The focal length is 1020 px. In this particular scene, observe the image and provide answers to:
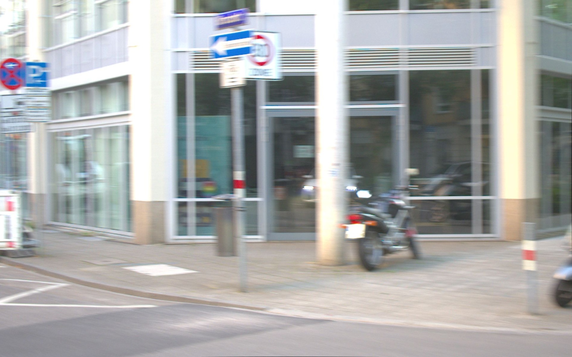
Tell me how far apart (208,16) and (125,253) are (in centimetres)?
613

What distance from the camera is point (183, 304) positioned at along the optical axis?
38.3 ft

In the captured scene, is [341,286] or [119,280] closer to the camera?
[341,286]

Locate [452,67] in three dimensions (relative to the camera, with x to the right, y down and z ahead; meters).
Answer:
(2.93, -1.85, 17.79)

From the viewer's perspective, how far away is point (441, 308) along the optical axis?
11279 millimetres

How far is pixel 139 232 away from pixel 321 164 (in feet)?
12.7

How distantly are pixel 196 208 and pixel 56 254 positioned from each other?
2538 mm

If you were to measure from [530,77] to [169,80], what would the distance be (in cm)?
628

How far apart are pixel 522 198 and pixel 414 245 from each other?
3753 mm

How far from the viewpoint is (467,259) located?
15.7 metres

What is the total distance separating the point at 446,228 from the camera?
18277mm

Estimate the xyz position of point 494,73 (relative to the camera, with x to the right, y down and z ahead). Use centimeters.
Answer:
(365, -173, 1765)

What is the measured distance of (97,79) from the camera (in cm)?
2041

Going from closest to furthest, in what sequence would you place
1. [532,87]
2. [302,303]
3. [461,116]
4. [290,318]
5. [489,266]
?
1. [290,318]
2. [302,303]
3. [489,266]
4. [532,87]
5. [461,116]

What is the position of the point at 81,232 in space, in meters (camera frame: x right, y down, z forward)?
(-4.36, 1.23, 22.00)

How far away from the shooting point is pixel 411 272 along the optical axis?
14.3 metres

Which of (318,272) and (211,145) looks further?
(211,145)

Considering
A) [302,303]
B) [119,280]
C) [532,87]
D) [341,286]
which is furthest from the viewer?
[532,87]

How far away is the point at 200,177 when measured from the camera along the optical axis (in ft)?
59.2

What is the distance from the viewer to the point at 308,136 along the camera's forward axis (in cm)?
1791

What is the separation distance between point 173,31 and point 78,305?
7524 mm

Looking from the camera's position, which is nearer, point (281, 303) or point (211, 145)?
point (281, 303)

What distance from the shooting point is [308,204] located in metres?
18.0
